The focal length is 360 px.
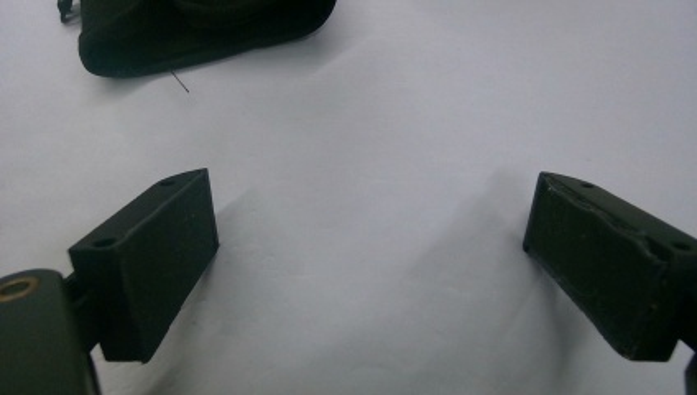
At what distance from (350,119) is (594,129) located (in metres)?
0.082

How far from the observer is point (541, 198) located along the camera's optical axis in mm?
86

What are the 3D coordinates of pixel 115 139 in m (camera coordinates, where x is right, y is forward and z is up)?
(-0.075, 0.114, 0.019)

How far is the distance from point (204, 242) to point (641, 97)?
151 mm

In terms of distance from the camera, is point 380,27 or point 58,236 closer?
point 58,236

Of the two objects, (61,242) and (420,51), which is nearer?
(61,242)

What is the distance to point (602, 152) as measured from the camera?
0.116 meters

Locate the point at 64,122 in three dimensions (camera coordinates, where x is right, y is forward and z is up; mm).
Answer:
(-93, 116, 25)

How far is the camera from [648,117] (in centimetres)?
12.2

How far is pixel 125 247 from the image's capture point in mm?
61

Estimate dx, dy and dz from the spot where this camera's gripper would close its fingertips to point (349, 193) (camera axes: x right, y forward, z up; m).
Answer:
(-0.005, 0.000, -0.003)

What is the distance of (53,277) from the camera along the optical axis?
0.060 meters

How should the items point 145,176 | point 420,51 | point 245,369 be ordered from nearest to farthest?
1. point 245,369
2. point 145,176
3. point 420,51

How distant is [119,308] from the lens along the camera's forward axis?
0.204 feet

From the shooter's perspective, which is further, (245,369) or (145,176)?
(145,176)

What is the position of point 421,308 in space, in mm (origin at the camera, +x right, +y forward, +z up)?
(19, 95, -29)

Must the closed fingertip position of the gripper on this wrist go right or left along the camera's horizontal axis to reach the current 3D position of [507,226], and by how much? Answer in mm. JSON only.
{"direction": "right", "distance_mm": 42}

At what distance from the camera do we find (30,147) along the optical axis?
0.112 m

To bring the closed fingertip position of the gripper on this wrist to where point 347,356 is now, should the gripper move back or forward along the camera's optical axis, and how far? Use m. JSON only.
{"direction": "back", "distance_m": 0.018}

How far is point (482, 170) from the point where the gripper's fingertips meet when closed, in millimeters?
38

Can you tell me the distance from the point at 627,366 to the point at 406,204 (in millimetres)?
69

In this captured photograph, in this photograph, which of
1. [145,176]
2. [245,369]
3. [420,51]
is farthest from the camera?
[420,51]

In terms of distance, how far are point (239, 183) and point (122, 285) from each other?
0.052 meters

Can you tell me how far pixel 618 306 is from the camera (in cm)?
6.5

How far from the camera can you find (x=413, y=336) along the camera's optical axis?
9.2 centimetres

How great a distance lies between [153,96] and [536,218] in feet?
0.408

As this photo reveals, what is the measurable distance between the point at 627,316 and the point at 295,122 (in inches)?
3.88
